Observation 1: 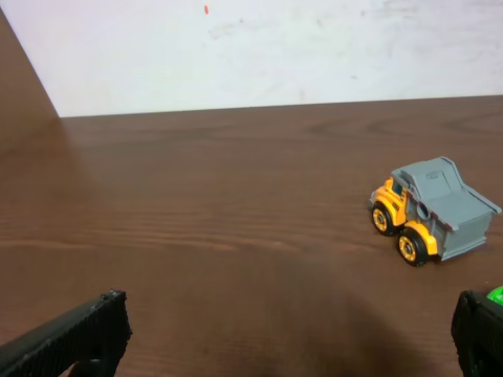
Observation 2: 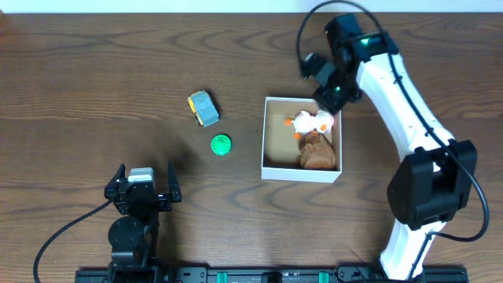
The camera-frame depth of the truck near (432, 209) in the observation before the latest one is 25.2cm.
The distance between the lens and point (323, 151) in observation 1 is 46.6cm.
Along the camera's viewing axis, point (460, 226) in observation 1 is 24.2cm out.
